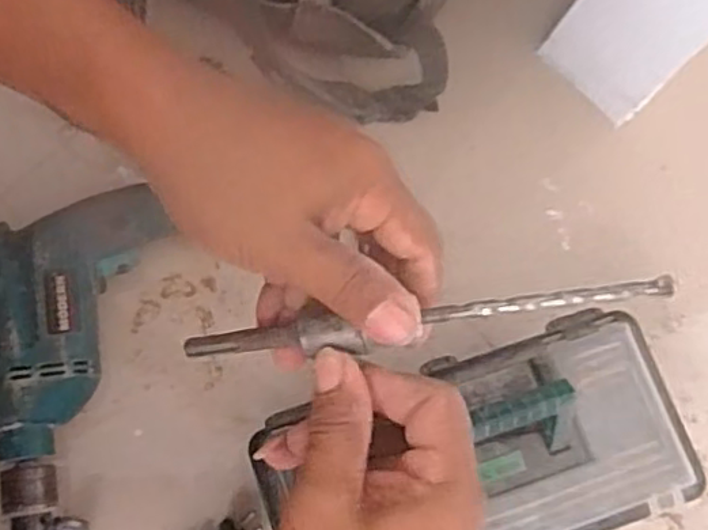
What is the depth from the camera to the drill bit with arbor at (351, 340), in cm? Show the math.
Edge pixels: (184, 340), (675, 291)
Real span parallel to the image plane ≈ 19.6 cm
Span in the image = √((675 - 184)² + (340 - 291)²) = 493 px
Focal length ≈ 770 px
Distance from the camera = focal length · real span / span in the image = 770 · 19.6 / 493 = 30.6 cm
